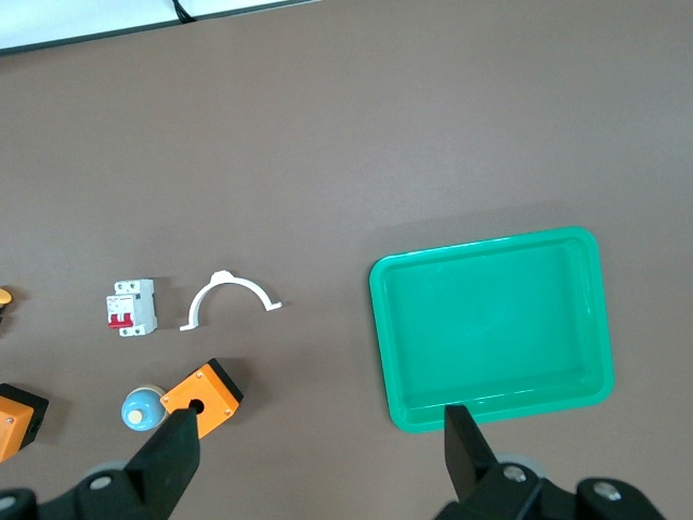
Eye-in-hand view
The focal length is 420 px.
The green tray at (487, 326) and the surface at (518, 198): distance? A rough figure will do.
196 millimetres
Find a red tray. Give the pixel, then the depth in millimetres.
no red tray in view
